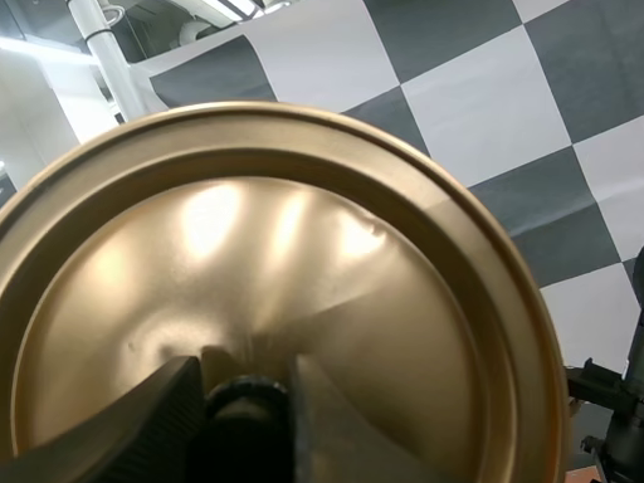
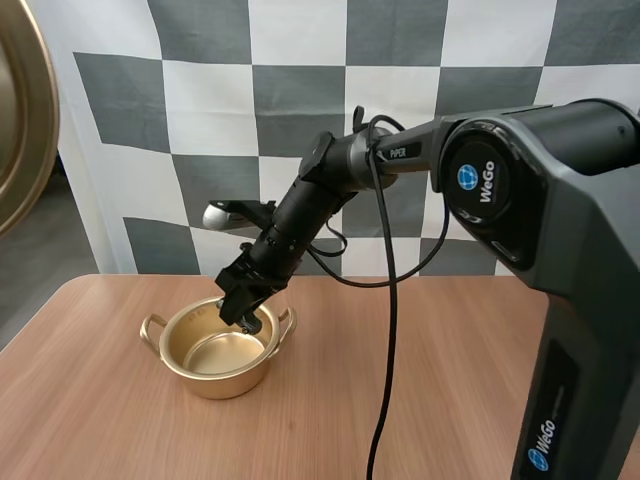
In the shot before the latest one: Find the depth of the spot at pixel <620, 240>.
0.607m

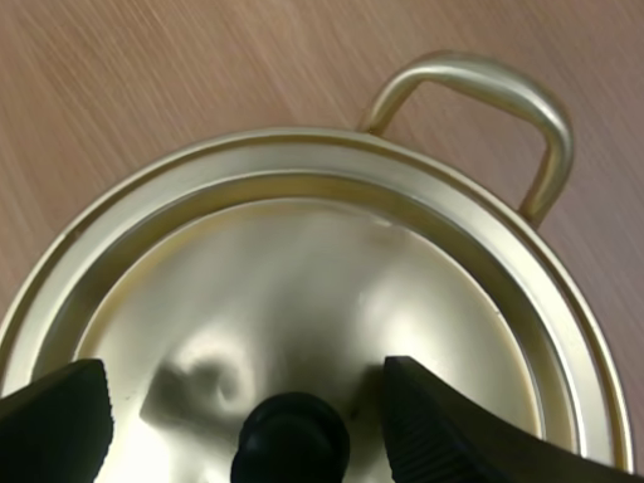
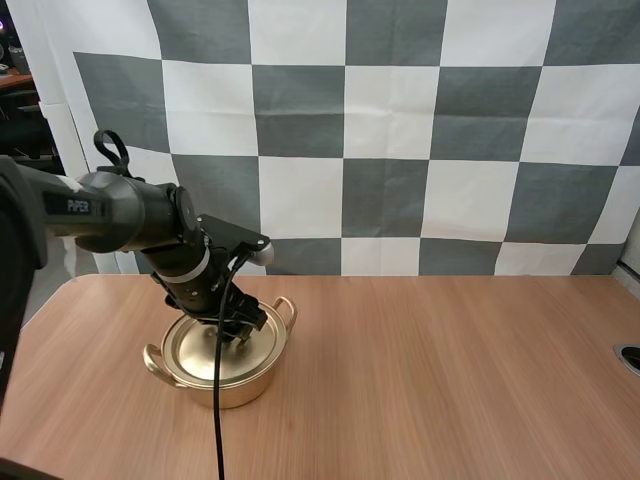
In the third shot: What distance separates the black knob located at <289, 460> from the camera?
0.110m

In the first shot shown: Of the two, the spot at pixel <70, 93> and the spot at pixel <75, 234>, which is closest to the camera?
the spot at pixel <75, 234>

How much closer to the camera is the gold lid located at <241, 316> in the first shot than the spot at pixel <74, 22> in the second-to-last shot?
0.086m

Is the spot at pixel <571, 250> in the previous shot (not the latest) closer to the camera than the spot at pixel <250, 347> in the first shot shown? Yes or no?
no

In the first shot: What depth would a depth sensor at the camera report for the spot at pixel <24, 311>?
0.144m

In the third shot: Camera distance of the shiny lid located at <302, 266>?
0.140m

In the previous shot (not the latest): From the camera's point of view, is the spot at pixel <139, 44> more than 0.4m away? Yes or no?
no

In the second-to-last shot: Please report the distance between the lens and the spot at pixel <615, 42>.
0.214m

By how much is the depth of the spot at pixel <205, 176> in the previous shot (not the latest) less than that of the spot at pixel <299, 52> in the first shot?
0.531m

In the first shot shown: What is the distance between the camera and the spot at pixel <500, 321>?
0.143m

